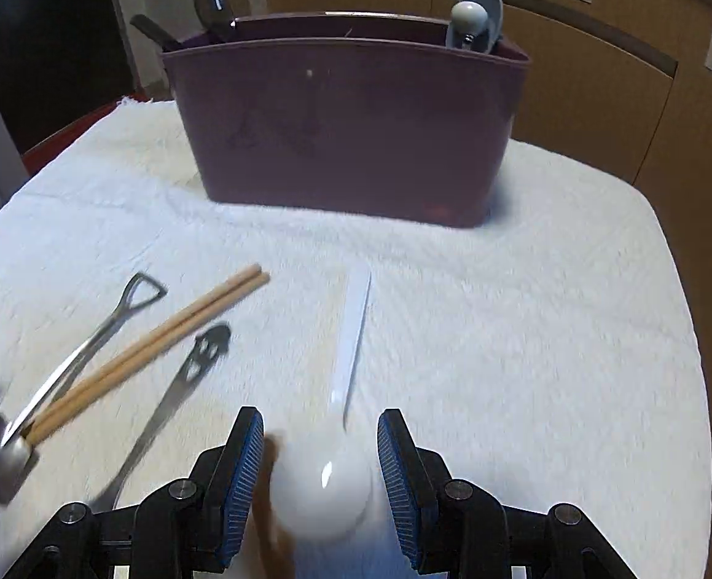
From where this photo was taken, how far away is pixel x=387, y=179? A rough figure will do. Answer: 20 centimeters.
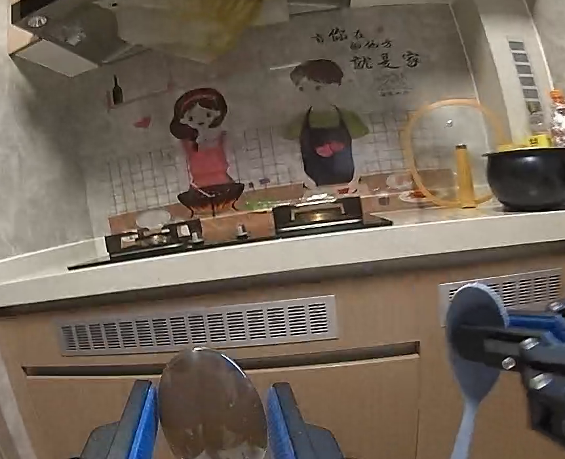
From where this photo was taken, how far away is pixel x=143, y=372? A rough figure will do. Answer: 75 centimeters.
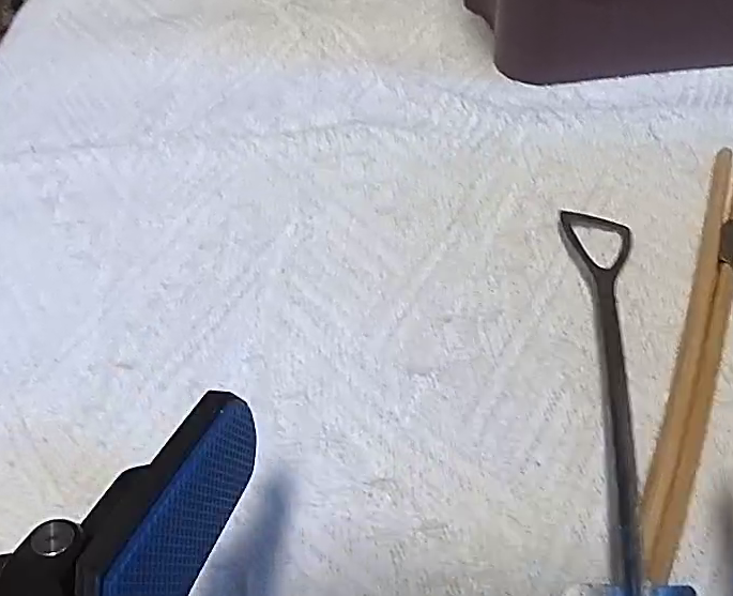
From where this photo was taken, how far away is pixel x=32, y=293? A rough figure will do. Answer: 19 centimeters.
